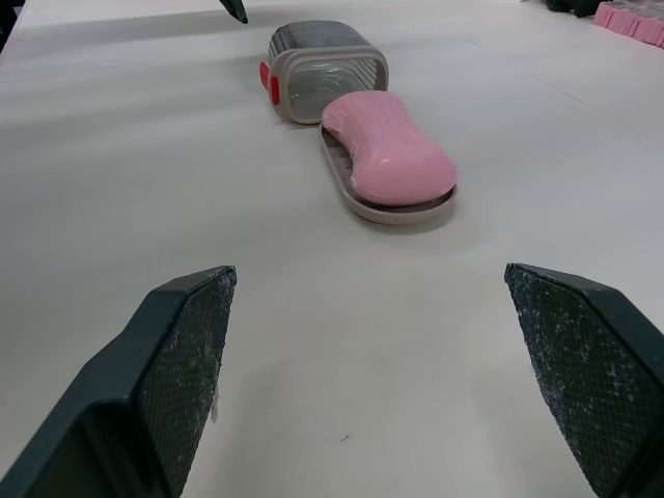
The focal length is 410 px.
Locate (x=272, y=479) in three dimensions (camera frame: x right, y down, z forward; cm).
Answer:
(-1.7, 6.2, 10.7)

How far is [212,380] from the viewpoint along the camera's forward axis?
84 mm

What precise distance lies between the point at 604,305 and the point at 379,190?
0.126 m

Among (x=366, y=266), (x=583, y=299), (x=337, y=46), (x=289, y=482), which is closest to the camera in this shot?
(x=583, y=299)

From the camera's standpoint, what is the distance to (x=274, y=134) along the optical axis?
0.878 feet

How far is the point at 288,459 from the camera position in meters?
0.113

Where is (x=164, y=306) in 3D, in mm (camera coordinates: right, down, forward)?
(-30, 10, 70)

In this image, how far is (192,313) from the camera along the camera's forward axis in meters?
0.074

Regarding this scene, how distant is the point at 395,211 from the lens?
7.58 inches

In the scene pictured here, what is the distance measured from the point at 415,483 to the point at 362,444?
0.058ft

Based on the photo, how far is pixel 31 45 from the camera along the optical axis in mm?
390

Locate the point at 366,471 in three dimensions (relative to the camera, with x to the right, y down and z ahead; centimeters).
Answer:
(0.9, 6.3, 11.4)

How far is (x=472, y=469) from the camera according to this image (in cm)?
11.1

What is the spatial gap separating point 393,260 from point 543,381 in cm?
9.6

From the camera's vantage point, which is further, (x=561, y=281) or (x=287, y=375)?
(x=287, y=375)

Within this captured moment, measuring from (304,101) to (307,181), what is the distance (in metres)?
0.077

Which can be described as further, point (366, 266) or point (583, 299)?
point (366, 266)

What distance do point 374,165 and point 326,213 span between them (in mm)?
35

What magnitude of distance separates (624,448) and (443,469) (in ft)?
0.200

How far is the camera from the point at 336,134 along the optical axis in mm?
230

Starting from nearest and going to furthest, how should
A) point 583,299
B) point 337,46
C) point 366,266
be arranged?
point 583,299, point 366,266, point 337,46

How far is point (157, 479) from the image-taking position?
0.208 ft

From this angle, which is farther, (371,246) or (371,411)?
(371,246)
